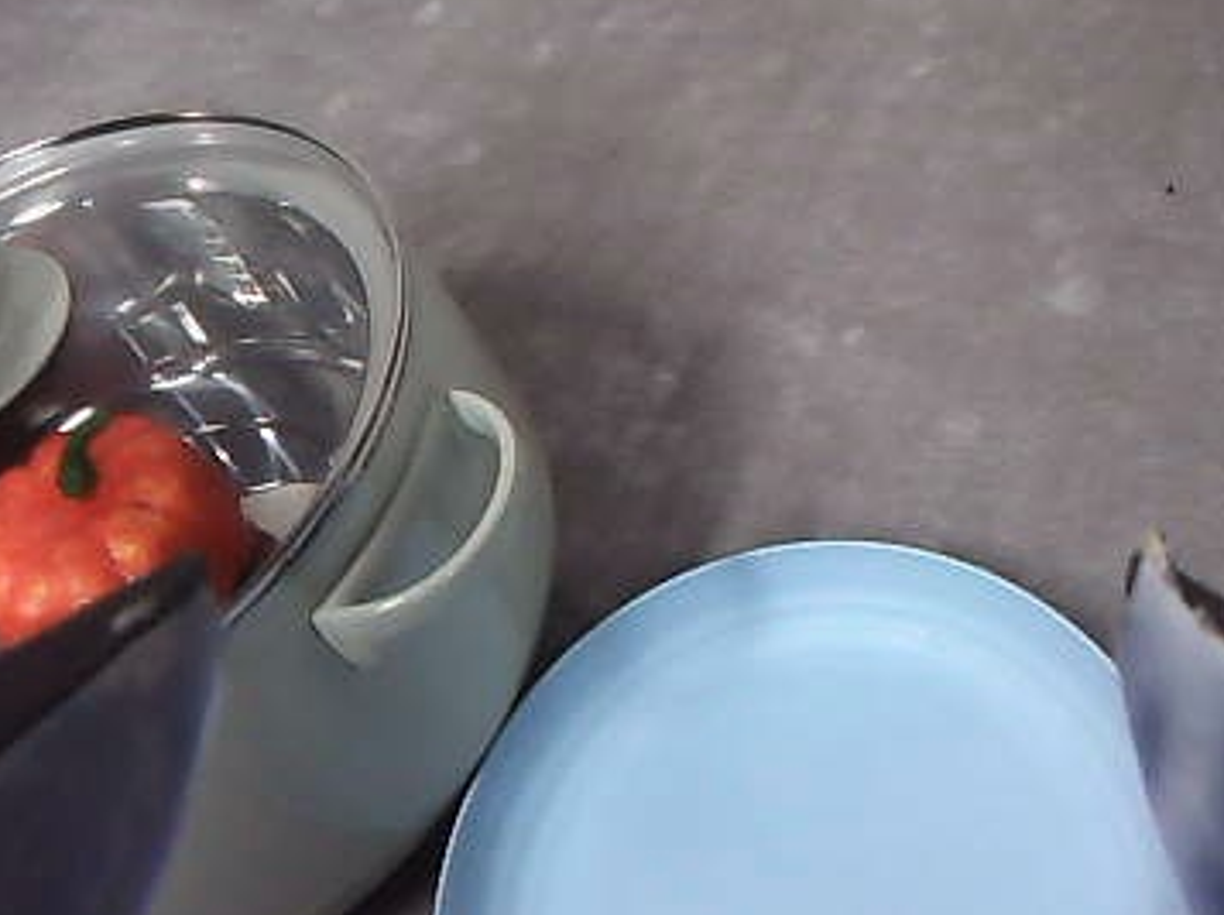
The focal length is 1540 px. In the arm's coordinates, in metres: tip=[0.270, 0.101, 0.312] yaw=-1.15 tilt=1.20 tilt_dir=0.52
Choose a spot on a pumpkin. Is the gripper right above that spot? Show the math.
Pumpkin: at (97, 522)
Spot straight below the gripper: below the image
Offset right in the image ≈ -0.215 m
Offset up in the image ≈ 0.199 m
Image right, in the arm's axes = (cos(yaw), sin(yaw)) = (cos(-1.15), sin(-1.15)) = (0.408, -0.913)
Image up, in the arm's axes = (-sin(yaw), cos(yaw)) = (0.913, 0.408)
Move = offset right × image right + offset up × image up = -0.215 × (0.408, -0.913) + 0.199 × (0.913, 0.408) = (0.094, 0.277) m
New position = tip + move = (0.270, 0.101) + (0.094, 0.277) = (0.364, 0.378) m
Distance to move = √(0.094² + 0.277²) = 0.293 m
Lined up (within 0.02 m)? 0.293 ≥ 0.02, so no
